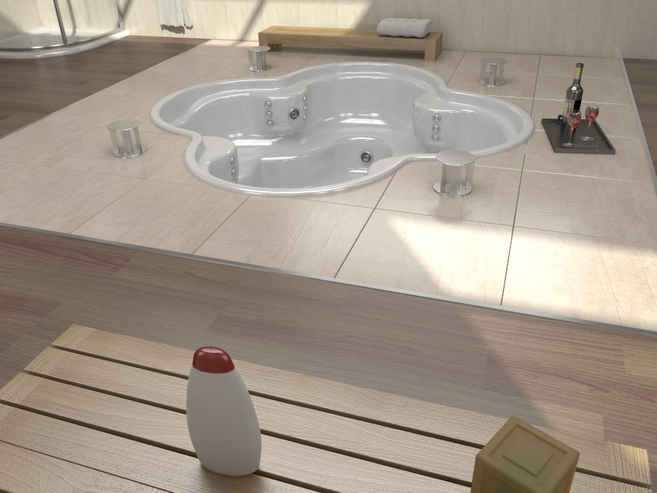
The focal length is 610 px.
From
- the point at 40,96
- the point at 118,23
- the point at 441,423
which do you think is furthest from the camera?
the point at 118,23

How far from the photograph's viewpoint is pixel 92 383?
4.27ft

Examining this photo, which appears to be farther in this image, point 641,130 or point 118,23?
point 118,23

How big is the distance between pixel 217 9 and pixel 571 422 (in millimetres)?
4295

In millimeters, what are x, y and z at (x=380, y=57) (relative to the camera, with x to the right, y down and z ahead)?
(361, -1303, 4206)

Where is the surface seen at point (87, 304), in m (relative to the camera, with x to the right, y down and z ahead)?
(-0.71, 0.17, 1.79)

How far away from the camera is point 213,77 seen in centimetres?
391

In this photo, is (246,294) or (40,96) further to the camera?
(40,96)

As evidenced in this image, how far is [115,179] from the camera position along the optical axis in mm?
2560

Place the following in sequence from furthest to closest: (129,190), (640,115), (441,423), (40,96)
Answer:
(40,96) > (640,115) > (129,190) > (441,423)

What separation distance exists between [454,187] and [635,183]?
2.37 ft

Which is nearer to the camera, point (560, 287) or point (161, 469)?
point (161, 469)

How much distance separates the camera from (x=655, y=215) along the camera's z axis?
85.4 inches

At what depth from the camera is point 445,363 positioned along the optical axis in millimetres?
1535

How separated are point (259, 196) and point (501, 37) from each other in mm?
2628

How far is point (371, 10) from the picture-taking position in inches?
172

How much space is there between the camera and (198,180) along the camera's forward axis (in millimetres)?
2532

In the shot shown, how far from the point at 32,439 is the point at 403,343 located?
89cm

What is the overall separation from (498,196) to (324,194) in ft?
2.20

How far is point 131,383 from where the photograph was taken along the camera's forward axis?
1.30 meters

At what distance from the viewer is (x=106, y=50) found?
4645 mm

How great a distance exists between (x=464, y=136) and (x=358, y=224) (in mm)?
1543

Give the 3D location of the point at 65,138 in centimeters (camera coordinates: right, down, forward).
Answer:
(-131, -54, 300)
